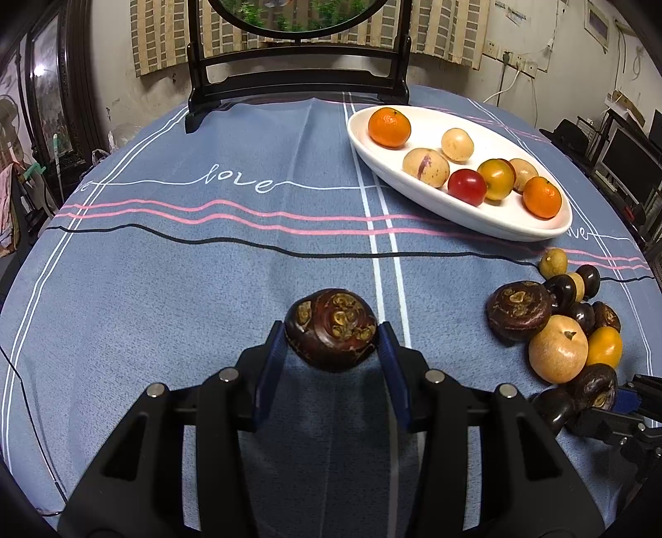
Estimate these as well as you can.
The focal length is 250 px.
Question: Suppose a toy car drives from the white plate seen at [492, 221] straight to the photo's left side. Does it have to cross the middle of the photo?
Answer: yes

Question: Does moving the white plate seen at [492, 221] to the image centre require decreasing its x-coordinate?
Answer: yes

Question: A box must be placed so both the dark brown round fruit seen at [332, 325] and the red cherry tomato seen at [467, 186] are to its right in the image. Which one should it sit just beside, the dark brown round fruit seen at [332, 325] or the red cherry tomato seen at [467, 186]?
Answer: the dark brown round fruit

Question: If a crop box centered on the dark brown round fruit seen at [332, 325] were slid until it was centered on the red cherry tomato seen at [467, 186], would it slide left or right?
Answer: right

